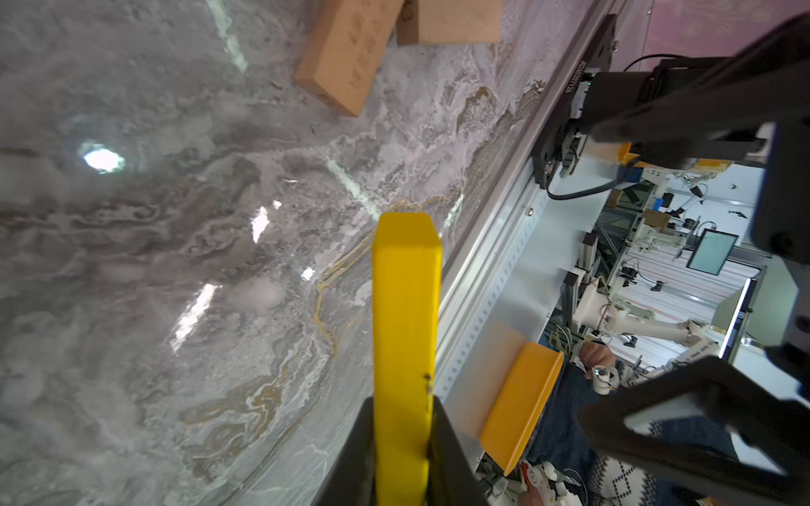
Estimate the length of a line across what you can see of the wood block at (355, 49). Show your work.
Actual size ≈ 2.7 cm
Edges: (312, 32), (380, 60)
Apparent size = √((380 - 312)² + (60 - 32)²) = 74 px
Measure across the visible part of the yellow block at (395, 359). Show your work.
Actual size ≈ 1.4 cm
Edges: (373, 359), (434, 359)
Apparent size = 434 - 373 = 61 px
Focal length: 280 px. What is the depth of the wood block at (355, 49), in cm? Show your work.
Distance = focal length × actual size / apparent size = 280 × 2.7 / 74 = 10.2 cm
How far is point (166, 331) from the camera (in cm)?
10.6
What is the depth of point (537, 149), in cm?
30.2
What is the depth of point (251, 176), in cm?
11.1
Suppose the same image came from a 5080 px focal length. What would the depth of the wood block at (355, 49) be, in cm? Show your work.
Distance = focal length × actual size / apparent size = 5080 × 2.7 / 74 = 185.4 cm
